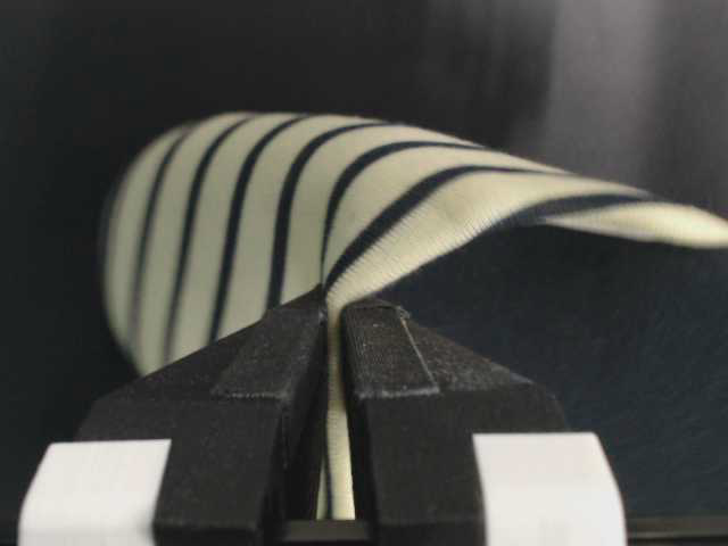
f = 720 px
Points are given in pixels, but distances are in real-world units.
spatial distance the spot at x=600, y=52 to the spot at x=394, y=23:
7 centimetres.
the spot at x=141, y=87 distance to camera:
26 centimetres.
distance from camera to the spot at x=499, y=42:
25 centimetres.
depth reading for the spot at x=391, y=23:
25 centimetres.
the spot at x=71, y=258 z distance from camera:
26 centimetres.
